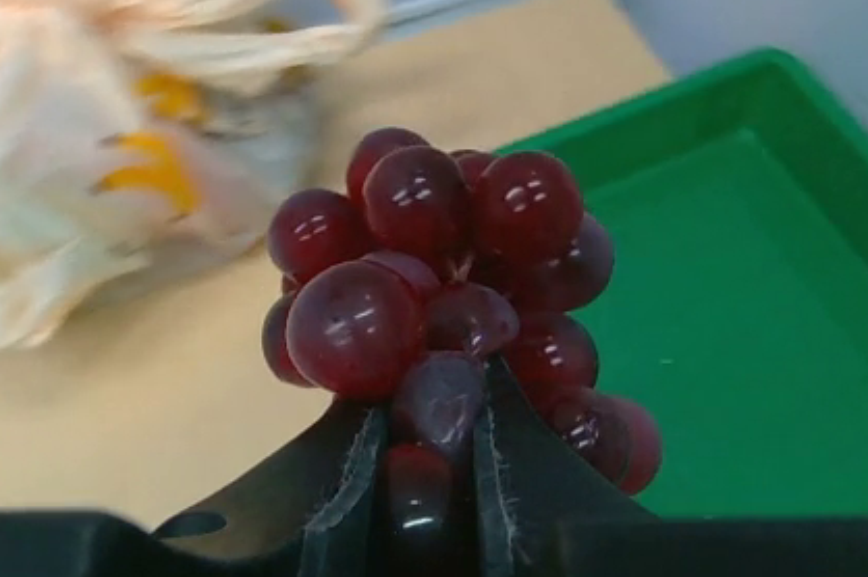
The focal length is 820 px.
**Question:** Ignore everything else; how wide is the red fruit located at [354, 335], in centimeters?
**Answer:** 1.9 cm

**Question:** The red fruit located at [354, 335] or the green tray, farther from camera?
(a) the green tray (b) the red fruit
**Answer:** (a)

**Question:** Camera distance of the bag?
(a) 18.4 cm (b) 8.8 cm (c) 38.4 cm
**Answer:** (c)

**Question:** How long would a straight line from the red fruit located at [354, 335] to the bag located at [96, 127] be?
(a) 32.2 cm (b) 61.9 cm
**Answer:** (a)

